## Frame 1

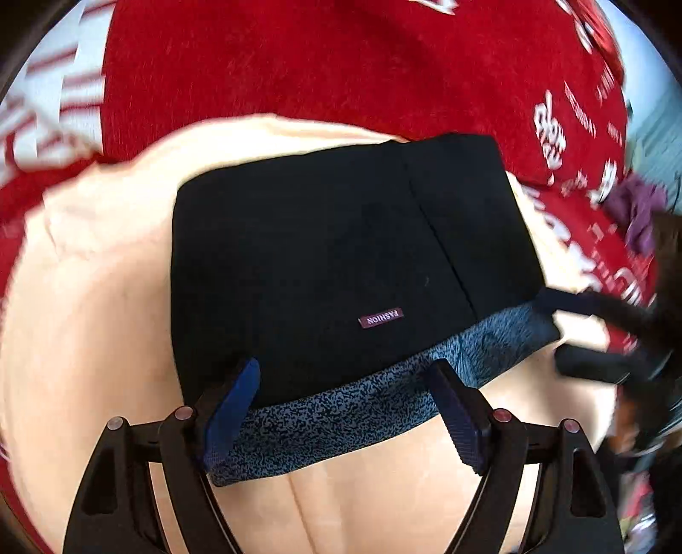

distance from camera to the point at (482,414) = 6.9 centimetres
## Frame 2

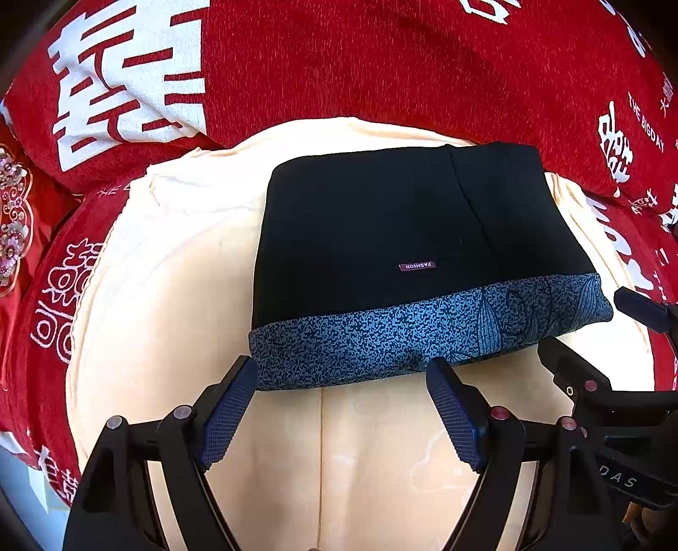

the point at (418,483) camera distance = 13.5 centimetres
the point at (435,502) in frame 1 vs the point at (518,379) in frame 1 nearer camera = the point at (435,502) in frame 1
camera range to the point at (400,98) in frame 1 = 22.9 centimetres
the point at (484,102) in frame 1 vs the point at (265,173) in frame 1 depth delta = 5.7 centimetres
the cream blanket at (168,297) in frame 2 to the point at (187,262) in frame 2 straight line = 3.8 centimetres
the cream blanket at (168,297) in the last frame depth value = 19.8 centimetres
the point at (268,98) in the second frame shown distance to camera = 24.5 centimetres
